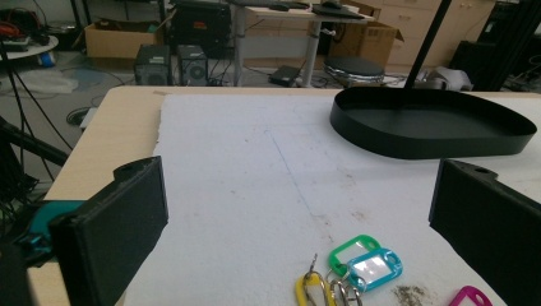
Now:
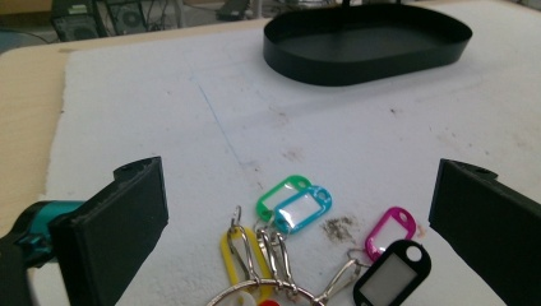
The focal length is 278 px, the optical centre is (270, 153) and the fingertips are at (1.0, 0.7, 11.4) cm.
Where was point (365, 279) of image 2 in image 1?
out of view
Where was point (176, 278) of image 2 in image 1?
out of view
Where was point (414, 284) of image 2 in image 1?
out of view
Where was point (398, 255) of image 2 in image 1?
out of view
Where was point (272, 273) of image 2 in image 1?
out of view
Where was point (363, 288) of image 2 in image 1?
out of view
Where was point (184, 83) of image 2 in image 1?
[260, 134]
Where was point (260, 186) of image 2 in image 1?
[331, 240]
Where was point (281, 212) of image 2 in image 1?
[354, 268]
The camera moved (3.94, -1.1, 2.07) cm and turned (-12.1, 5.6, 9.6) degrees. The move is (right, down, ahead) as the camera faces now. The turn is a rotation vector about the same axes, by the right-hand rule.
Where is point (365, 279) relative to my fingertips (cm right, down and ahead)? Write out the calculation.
Match in image 1: out of view, so can't triangulate
Depth: about 15.0 cm
Right of the camera = (x - centre x) * depth / focal length = (365 - 270) * 15.0 / 278 = 5.1 cm
Down from the camera = (y - centre y) * depth / focal length = (279 - 153) * 15.0 / 278 = 6.8 cm
Offset = (right, down, depth) - fingertips = (5.1, 6.8, 15.0) - (1.0, 0.7, 11.4) = (4.1, 6.1, 3.6) cm
Between the fingers? no
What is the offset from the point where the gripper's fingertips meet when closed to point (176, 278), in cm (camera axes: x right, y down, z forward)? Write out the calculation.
Match in image 1: out of view, so can't triangulate
Depth: about 15.6 cm
Right of the camera = (x - centre x) * depth / focal length = (176 - 270) * 15.6 / 278 = -5.3 cm
Down from the camera = (y - centre y) * depth / focal length = (278 - 153) * 15.6 / 278 = 7.0 cm
Offset = (right, down, depth) - fingertips = (-5.3, 7.0, 15.6) - (1.0, 0.7, 11.4) = (-6.3, 6.3, 4.2) cm
Between the fingers? no
